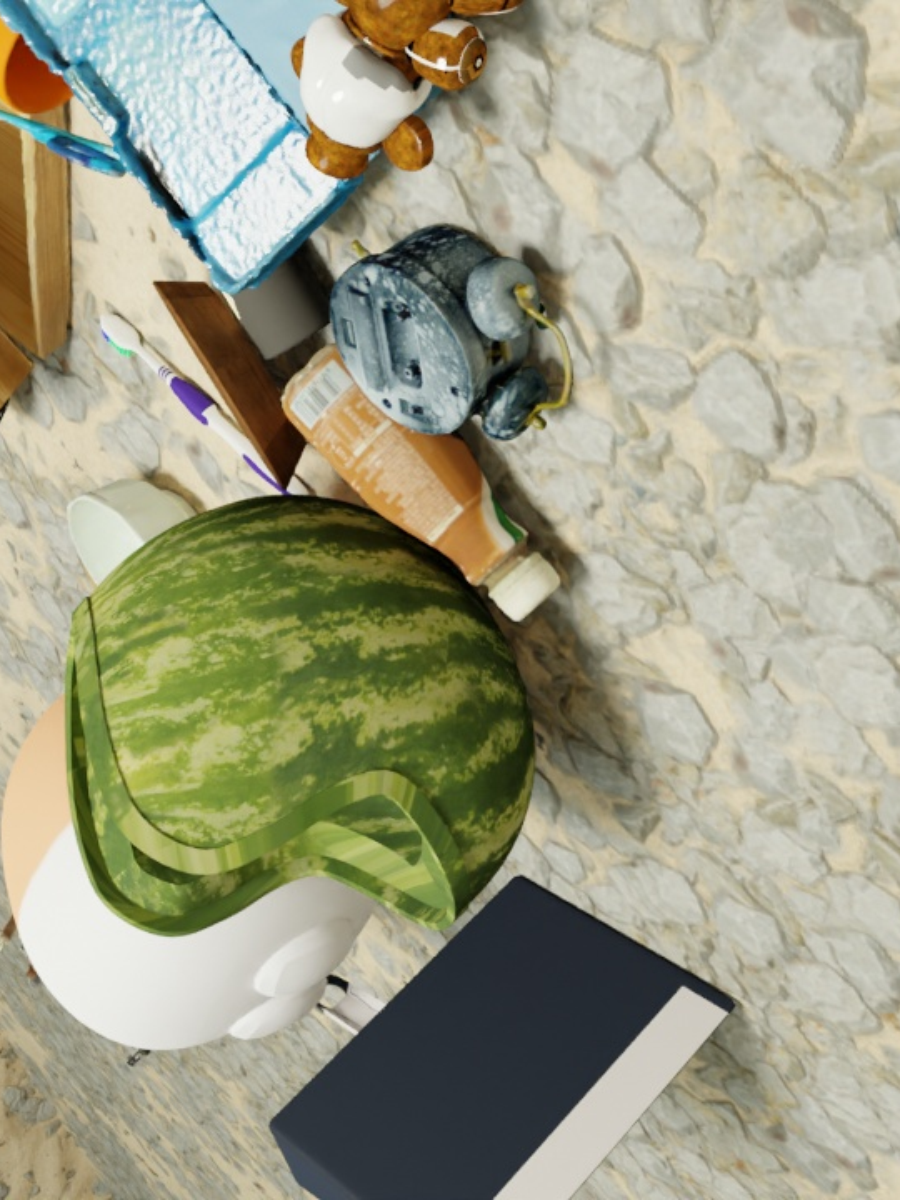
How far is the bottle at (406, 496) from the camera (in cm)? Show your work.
Opposite edges: (293, 376), (557, 587)
True size ≈ 17.1 cm
Size in the image = sqrt((557 - 293)^2 + (587 - 376)^2) = 338 px
Focal length ≈ 1530 px
Depth = focal length * true size / size in the image = 1530 * 17.1 / 338 = 77.4 cm
